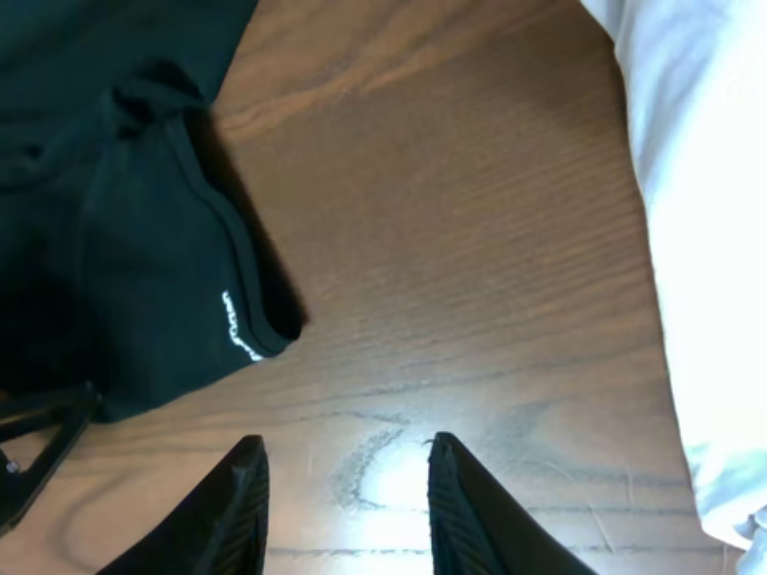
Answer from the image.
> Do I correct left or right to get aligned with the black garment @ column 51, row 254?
left
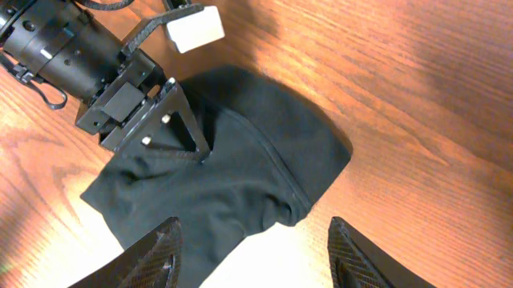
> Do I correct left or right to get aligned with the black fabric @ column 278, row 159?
right
